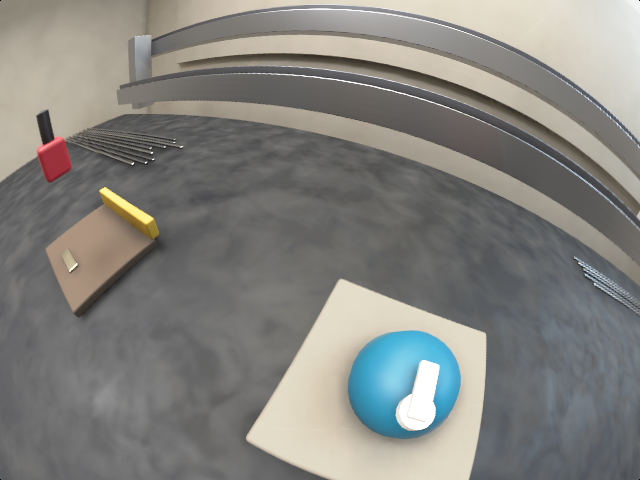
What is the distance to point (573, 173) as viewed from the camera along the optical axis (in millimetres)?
284

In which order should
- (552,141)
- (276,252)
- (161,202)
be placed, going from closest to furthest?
1. (276,252)
2. (161,202)
3. (552,141)

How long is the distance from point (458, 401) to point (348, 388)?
0.168ft

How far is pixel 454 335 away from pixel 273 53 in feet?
4.46

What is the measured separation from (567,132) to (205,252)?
4.360ft

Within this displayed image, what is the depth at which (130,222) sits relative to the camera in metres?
0.18

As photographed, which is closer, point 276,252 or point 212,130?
point 276,252

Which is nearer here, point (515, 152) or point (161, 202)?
point (161, 202)

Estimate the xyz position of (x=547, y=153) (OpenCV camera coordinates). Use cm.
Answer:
(46.9, -17.8, 31.4)

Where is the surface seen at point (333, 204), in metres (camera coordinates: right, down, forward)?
(0.015, -0.039, 0.263)

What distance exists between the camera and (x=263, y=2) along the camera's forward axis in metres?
0.78

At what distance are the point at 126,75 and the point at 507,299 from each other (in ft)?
8.26

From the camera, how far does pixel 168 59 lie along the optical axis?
3.988 ft

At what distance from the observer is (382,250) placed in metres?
0.21

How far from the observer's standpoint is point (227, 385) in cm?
11.1

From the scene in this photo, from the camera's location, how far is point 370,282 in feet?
0.60

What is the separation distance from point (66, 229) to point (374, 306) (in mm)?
346

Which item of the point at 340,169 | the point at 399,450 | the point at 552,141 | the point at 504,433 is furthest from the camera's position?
the point at 552,141

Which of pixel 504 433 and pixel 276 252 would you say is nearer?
pixel 504 433

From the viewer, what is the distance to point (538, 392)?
0.10 meters

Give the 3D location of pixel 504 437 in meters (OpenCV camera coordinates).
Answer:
(0.121, 0.130, 0.085)

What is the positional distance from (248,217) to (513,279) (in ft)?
0.95

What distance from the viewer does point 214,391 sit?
10.7 centimetres
